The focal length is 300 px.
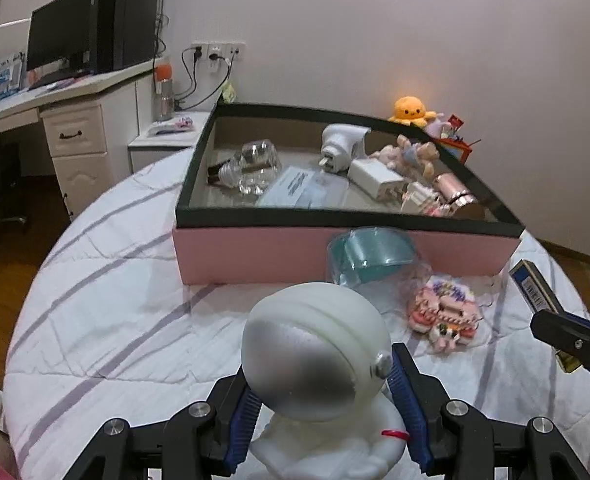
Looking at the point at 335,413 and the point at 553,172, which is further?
the point at 553,172

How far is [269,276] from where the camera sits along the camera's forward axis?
7.93 inches

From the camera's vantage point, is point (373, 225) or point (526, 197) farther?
point (526, 197)

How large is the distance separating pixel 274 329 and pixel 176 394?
98 mm

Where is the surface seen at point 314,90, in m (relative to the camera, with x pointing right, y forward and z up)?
(0.075, 1.248, 0.680)

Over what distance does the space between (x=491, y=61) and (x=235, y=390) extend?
5.355ft

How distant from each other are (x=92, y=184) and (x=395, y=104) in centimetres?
133.2

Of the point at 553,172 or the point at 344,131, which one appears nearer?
the point at 344,131

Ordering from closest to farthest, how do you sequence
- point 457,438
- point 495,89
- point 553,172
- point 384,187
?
1. point 457,438
2. point 384,187
3. point 495,89
4. point 553,172

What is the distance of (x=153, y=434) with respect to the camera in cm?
6.6

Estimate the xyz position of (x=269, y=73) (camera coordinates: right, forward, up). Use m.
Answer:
(-0.127, 1.203, 0.749)

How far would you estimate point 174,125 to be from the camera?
111.7 centimetres

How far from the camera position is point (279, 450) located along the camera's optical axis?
82 mm

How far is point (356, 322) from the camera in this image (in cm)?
7.8

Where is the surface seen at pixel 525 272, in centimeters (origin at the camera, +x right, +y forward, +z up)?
(14.6, 15.0, -1.7)

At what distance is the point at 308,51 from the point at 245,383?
4.474 feet

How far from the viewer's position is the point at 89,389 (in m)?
0.123

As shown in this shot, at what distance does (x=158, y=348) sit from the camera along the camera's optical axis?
6.05 inches

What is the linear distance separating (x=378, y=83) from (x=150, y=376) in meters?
1.396

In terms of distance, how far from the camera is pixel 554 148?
1.244 m

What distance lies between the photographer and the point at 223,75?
1.193 m

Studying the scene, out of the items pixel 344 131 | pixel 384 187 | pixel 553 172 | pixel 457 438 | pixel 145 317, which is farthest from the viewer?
pixel 553 172

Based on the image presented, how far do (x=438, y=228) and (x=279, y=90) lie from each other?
126.6cm
